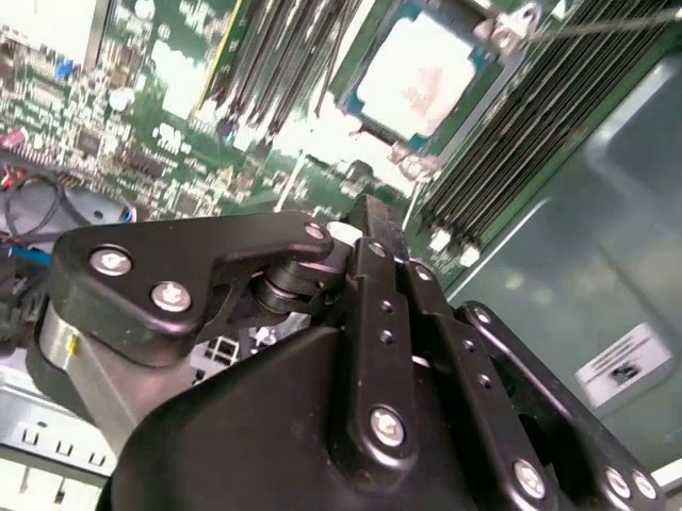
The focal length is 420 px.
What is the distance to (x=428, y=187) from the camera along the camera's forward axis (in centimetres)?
23.1

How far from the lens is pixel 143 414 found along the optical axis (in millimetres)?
65

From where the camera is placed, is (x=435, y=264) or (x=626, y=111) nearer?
(x=626, y=111)

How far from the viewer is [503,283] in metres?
0.22

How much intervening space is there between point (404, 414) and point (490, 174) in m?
0.18

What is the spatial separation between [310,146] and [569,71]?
12.8cm

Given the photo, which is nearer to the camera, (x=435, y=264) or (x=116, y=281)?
(x=116, y=281)

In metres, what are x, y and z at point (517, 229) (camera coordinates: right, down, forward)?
(0.099, -0.013, 0.234)

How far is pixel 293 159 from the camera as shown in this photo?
0.23 m

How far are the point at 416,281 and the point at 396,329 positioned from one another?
0.04 m

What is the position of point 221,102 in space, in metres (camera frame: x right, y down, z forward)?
(-0.057, -0.071, 0.201)

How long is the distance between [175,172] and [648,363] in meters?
0.23

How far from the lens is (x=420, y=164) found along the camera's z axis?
22.0 cm

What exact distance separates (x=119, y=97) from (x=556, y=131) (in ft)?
0.71

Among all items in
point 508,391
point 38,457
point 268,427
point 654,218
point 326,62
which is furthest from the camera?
point 38,457

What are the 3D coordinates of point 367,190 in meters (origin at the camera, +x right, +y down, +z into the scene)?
(0.015, -0.034, 0.234)

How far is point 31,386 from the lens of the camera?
216 millimetres

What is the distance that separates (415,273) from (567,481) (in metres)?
0.07

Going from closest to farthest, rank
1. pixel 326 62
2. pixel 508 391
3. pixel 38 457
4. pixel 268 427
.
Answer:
pixel 268 427, pixel 508 391, pixel 326 62, pixel 38 457

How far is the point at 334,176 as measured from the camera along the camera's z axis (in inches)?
9.07

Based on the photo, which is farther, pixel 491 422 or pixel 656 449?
pixel 656 449

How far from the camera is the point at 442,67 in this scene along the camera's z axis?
7.46 inches

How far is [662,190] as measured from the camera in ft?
0.53
